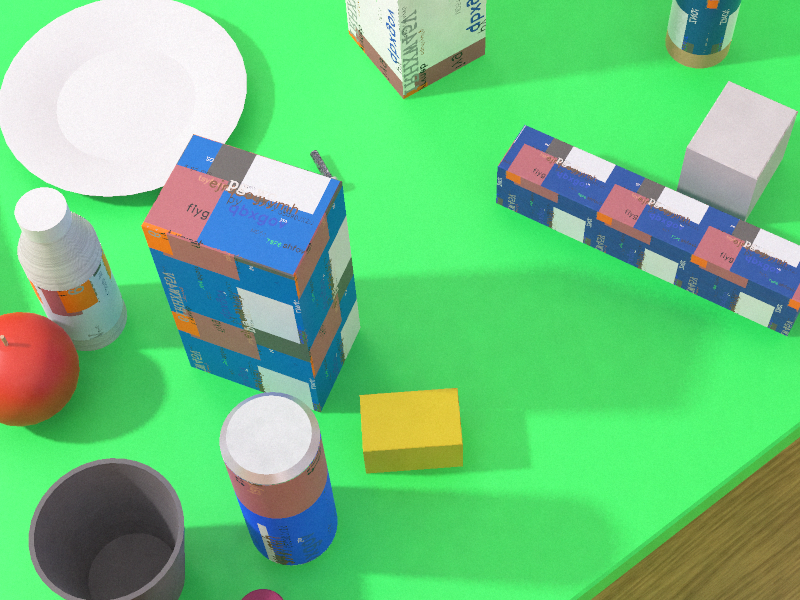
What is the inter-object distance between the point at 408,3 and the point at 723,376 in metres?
0.313

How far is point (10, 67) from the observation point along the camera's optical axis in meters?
1.047

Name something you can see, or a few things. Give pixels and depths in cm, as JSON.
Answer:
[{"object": "box", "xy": [256, 269], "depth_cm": 78.6}]

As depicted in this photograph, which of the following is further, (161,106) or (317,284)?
(161,106)

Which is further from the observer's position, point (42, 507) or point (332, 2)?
point (332, 2)

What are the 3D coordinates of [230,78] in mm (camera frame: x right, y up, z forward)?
(-119, 156, 1038)

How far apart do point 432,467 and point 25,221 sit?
282 millimetres

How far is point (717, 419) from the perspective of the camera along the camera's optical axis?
0.912 meters

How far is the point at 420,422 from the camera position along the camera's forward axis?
0.881 m

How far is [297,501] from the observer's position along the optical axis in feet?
2.593

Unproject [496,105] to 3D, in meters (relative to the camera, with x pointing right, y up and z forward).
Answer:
(0.068, 0.136, 1.036)

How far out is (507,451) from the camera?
0.907 meters

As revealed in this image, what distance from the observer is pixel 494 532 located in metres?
0.882

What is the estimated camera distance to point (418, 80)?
1033mm

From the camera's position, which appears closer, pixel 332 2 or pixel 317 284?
pixel 317 284

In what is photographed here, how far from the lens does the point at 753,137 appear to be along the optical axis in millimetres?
948

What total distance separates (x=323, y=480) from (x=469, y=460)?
131 mm

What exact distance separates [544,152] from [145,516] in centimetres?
34.3
